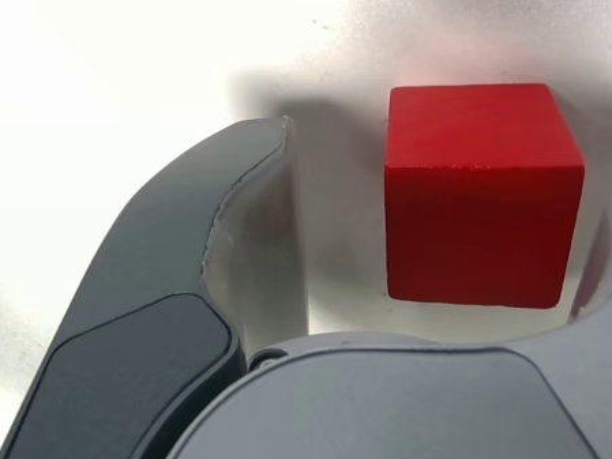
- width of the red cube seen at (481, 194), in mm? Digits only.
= 39
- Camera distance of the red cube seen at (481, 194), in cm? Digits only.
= 11.1
